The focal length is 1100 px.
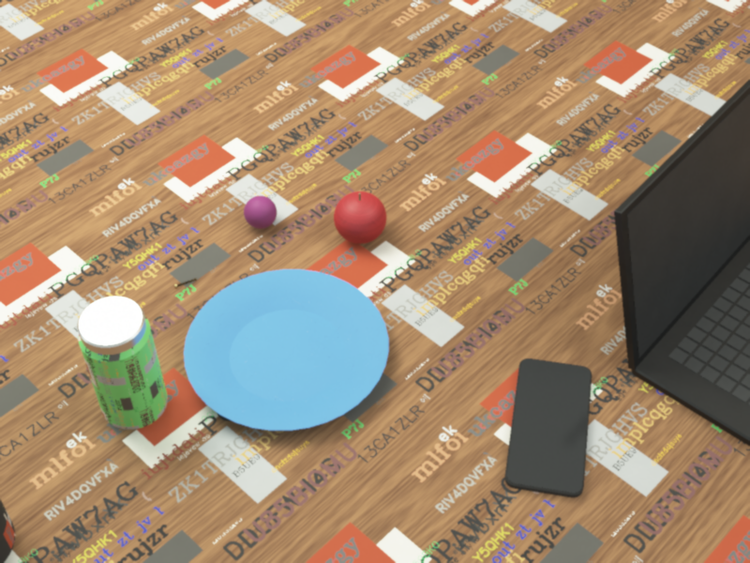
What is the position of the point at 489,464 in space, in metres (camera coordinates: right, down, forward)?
(0.116, 0.185, 1.106)

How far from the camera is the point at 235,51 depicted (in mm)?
1563

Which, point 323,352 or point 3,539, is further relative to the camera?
point 323,352

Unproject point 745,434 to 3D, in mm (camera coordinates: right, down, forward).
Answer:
(376, 156, 1114)

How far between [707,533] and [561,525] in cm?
14.0

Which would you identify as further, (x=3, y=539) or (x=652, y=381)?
(x=652, y=381)

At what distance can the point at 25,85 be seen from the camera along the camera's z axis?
1.51 m

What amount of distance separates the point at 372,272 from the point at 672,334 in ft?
1.13

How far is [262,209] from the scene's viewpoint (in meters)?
1.30

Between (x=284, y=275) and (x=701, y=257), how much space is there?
18.35 inches

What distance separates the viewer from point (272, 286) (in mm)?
1248

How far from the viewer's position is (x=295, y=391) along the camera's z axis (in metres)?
1.16

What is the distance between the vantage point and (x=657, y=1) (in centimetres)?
163.8

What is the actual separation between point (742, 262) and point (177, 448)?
0.67m

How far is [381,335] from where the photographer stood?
119.4cm

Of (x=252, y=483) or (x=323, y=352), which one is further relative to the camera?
(x=323, y=352)

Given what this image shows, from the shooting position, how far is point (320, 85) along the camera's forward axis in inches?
59.45
